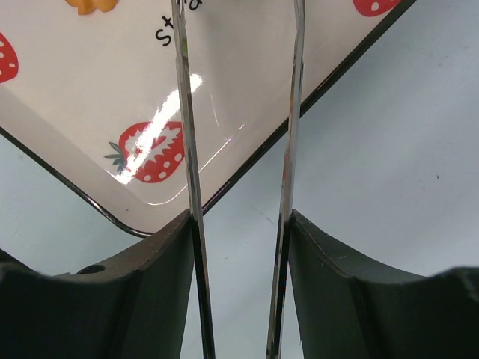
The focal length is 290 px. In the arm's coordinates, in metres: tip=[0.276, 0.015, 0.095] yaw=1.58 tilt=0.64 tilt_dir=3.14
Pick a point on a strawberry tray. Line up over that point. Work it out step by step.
Strawberry tray: at (90, 99)
Going straight down, the gripper lands at: (240, 181)
Offset right in the image ~ -0.108 m
Offset up in the image ~ 0.060 m
Image right, in the arm's axes = (cos(yaw), sin(yaw)) = (cos(1.58), sin(1.58)) = (-0.009, 1.000)
Image up, in the arm's axes = (-sin(yaw), cos(yaw)) = (-1.000, -0.009)
Move = offset right * image right + offset up * image up = -0.108 * (-0.009, 1.000) + 0.060 * (-1.000, -0.009) = (-0.059, -0.109) m
Target = tip + move = (0.276, 0.015) + (-0.059, -0.109) = (0.217, -0.094) m
Distance to move = sqrt((-0.059)**2 + (-0.109)**2) = 0.124 m
Lined up before moving (within 0.02 m)? 0.124 >= 0.02, so no
